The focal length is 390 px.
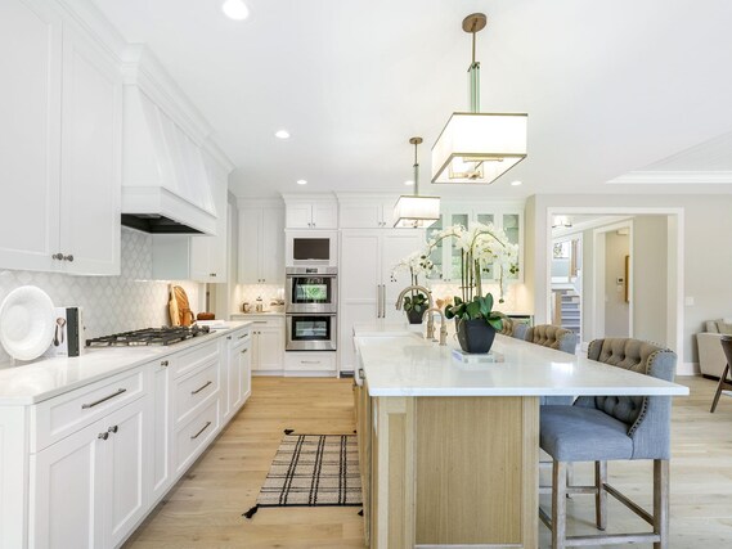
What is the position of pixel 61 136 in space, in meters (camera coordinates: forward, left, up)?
(1.78, 1.43, 0.64)

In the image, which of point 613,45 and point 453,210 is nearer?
point 613,45

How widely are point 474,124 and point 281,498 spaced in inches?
92.2

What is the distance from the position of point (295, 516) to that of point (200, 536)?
0.50m

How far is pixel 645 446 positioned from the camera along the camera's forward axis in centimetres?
159

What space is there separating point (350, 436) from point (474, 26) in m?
3.07

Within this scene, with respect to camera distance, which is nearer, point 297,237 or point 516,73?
point 516,73

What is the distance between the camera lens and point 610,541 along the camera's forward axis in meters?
1.58

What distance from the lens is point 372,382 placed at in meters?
1.38

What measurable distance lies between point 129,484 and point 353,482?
134 centimetres

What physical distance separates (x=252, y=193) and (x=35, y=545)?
4.81 metres

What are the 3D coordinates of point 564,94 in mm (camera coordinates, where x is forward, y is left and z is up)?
(2729, -1378, 1256)

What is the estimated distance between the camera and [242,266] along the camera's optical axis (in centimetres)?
581

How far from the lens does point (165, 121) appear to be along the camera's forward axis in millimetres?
2632

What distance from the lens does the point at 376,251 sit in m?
5.50

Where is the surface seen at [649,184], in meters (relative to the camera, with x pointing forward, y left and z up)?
(5.15, -3.70, 1.18)

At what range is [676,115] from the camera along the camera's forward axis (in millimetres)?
3037

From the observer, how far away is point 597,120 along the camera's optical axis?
3.16 m

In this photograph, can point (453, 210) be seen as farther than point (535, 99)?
Yes

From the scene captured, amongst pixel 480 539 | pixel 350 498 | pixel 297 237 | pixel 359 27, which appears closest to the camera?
pixel 480 539

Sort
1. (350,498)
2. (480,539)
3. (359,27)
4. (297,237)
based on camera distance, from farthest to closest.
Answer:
(297,237) → (350,498) → (359,27) → (480,539)

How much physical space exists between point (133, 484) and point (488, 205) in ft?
17.7

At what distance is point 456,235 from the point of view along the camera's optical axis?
1989mm
